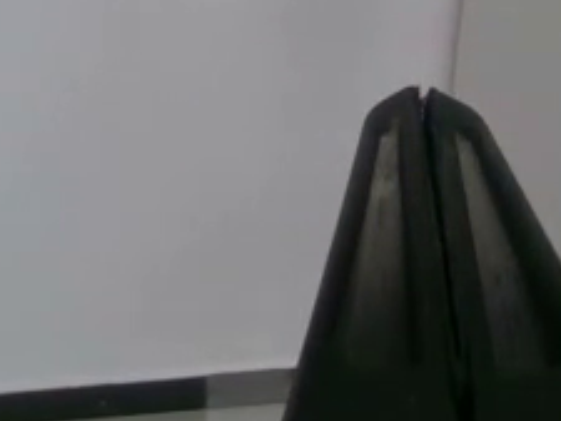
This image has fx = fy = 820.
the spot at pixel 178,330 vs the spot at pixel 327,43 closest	The spot at pixel 327,43.
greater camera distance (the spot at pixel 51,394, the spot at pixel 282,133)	The spot at pixel 51,394.
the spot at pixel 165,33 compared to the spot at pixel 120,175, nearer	The spot at pixel 165,33.
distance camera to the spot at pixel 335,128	26.9 inches.
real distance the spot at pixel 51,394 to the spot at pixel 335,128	18.6 inches.
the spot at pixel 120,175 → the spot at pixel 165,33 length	6.0 inches.
